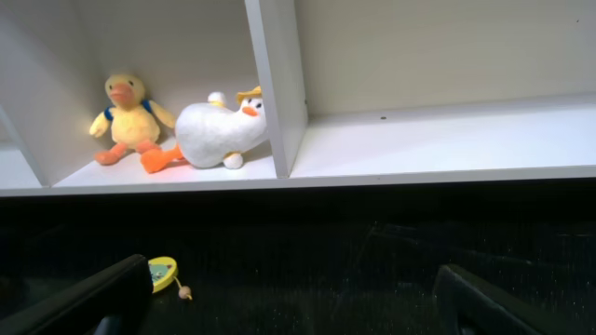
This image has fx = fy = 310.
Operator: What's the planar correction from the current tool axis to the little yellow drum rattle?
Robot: That's 15.6 centimeters to the left and 18.4 centimeters down.
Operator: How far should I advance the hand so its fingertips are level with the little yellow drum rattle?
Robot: Approx. 17.6 centimeters.
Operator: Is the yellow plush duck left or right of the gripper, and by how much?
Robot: Probably 23.7 centimeters to the left.
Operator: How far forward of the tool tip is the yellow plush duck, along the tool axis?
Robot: Something like 33.3 centimeters.
